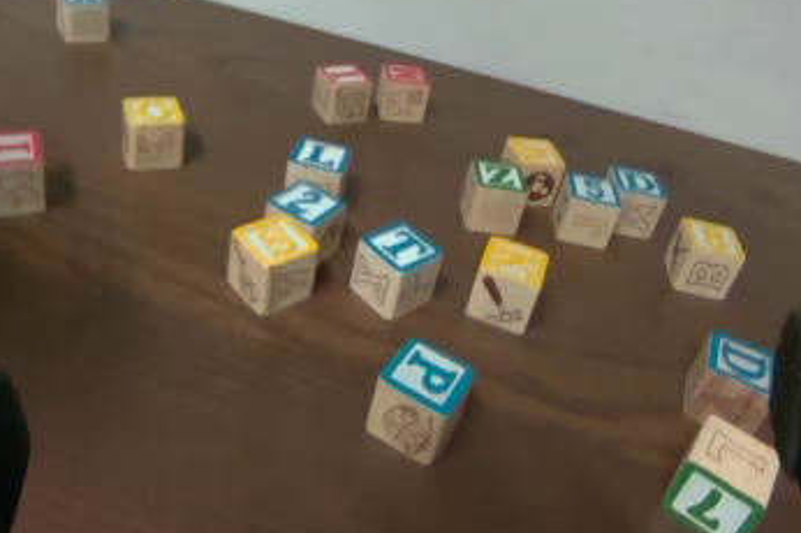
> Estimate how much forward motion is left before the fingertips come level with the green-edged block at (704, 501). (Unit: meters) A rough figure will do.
0.13
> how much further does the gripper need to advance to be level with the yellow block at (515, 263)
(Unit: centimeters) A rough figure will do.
24
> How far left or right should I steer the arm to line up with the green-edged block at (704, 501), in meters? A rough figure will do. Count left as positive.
-0.12
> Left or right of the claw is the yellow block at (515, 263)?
right
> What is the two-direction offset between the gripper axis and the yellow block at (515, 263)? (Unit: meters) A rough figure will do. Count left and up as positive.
[-0.06, -0.12]
